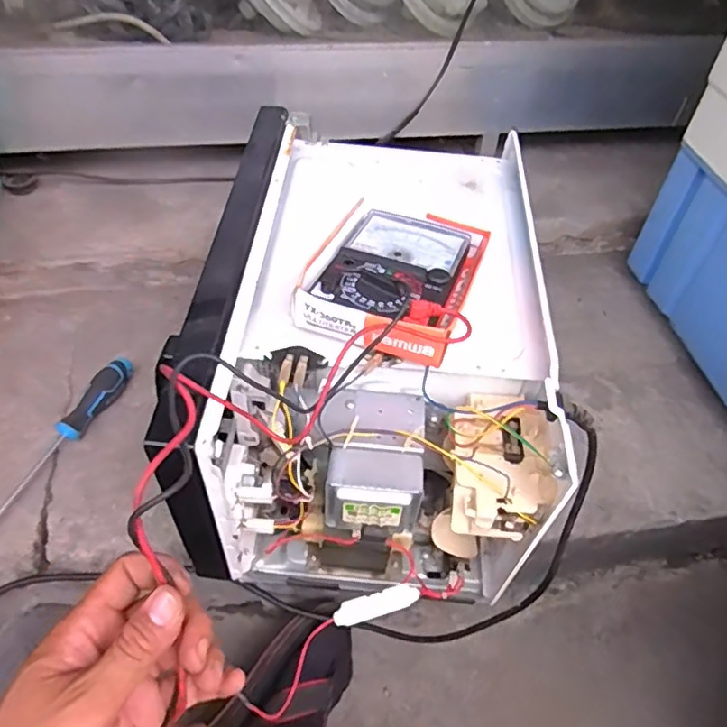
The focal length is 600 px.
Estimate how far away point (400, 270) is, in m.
0.485
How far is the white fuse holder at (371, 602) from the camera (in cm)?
51.6
